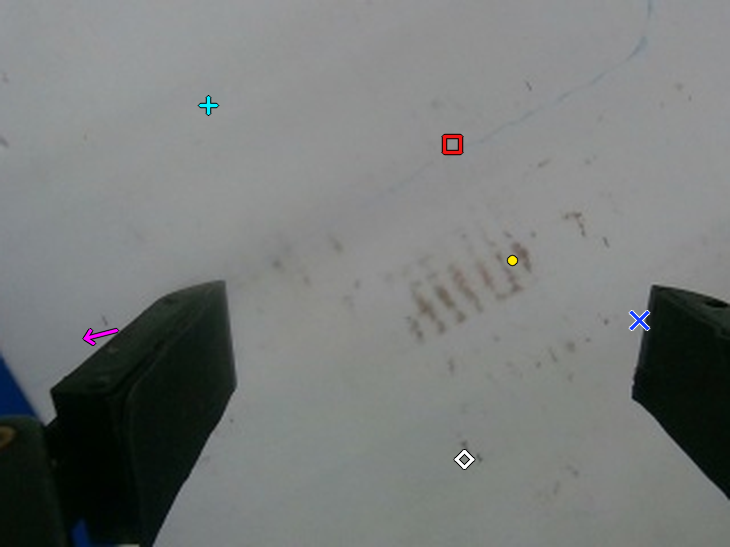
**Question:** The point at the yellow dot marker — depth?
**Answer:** 253 millimetres

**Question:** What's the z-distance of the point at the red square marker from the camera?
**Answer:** 250 millimetres

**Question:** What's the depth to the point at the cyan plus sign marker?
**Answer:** 251 millimetres

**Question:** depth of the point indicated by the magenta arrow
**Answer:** 261 millimetres

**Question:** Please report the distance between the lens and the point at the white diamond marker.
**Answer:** 261 millimetres

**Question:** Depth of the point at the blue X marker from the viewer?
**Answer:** 254 millimetres

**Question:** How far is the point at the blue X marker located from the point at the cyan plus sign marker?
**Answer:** 248 millimetres

